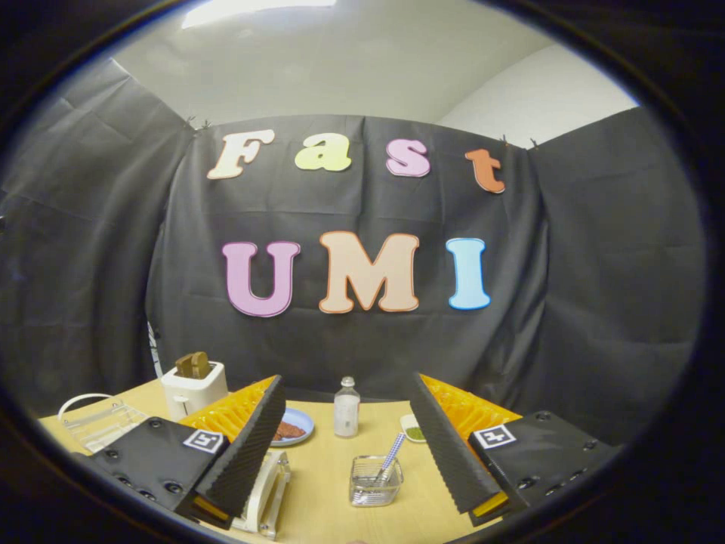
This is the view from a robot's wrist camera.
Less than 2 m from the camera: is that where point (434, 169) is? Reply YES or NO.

YES

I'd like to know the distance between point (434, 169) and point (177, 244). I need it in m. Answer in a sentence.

Point (434, 169) and point (177, 244) sit about 1.201 m from each other.

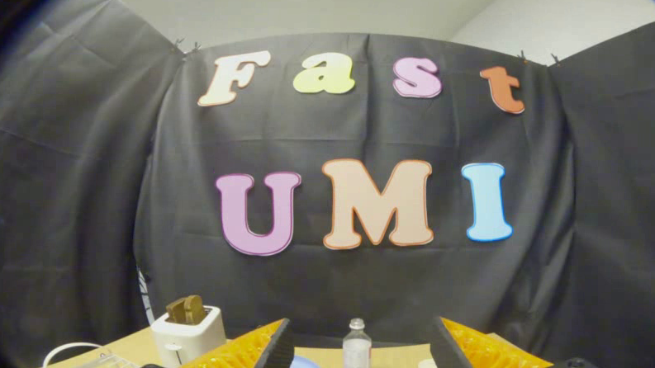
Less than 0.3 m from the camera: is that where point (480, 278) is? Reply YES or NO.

NO

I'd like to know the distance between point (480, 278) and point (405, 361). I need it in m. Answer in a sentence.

Point (480, 278) and point (405, 361) sit about 0.425 m from each other.

